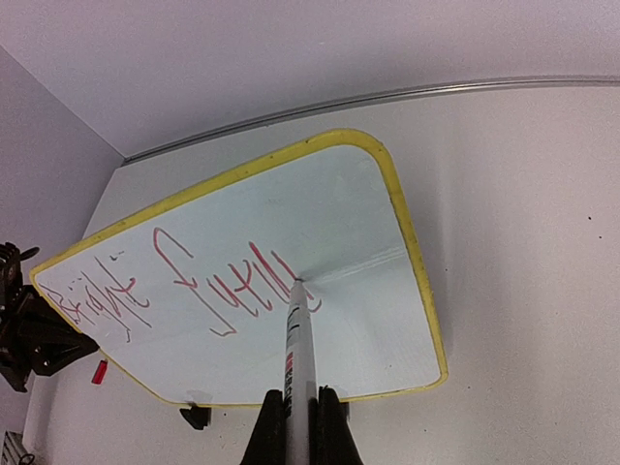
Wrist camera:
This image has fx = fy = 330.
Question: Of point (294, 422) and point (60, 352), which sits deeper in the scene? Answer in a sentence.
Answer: Of point (294, 422) and point (60, 352), the more remote from the camera is point (60, 352).

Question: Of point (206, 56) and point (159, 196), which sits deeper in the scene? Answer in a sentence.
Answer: Of point (206, 56) and point (159, 196), the more remote from the camera is point (159, 196).

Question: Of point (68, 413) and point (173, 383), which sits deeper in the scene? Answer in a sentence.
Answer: Of point (68, 413) and point (173, 383), the more remote from the camera is point (68, 413).

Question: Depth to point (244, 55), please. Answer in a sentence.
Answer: The distance from the camera to point (244, 55) is 0.456m.

